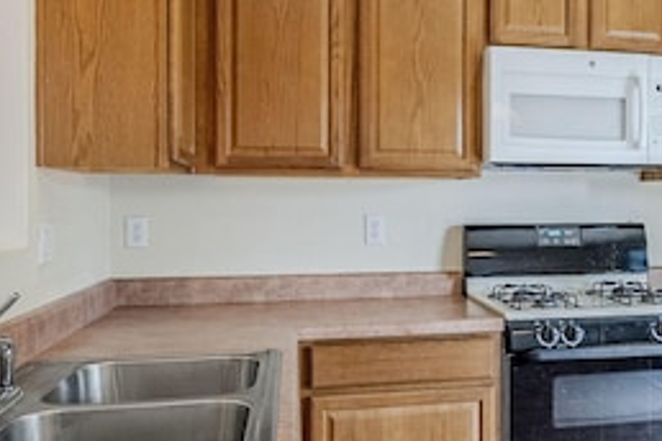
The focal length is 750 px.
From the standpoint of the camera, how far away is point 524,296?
2543 mm

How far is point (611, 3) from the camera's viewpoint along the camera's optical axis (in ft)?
8.23

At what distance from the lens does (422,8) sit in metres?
2.48

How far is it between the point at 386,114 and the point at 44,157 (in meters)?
1.02

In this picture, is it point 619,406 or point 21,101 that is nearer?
point 21,101

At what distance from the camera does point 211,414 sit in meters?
1.53

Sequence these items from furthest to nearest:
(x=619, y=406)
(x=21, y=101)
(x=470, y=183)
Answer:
1. (x=470, y=183)
2. (x=619, y=406)
3. (x=21, y=101)

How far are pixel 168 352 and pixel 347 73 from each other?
1.06 metres

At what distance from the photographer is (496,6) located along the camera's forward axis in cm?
248

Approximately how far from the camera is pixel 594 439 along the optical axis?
227cm

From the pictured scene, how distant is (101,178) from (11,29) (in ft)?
2.95

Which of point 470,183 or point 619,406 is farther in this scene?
point 470,183

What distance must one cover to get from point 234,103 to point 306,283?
0.71 m

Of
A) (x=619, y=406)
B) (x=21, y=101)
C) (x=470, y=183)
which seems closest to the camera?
(x=21, y=101)

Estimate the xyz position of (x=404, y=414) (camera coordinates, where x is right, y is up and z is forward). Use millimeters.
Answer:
(234, -575, 2252)

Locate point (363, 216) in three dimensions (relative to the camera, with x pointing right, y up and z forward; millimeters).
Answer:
(140, 16, 2813)

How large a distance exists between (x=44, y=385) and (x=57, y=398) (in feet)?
0.12

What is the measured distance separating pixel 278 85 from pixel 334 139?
0.80ft

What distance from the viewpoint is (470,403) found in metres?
2.26

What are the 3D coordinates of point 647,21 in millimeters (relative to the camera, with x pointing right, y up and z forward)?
(1144, 718, 2519)

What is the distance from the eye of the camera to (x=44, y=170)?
2045 millimetres

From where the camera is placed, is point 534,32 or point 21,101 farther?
point 534,32

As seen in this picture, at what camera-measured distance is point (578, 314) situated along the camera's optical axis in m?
2.25
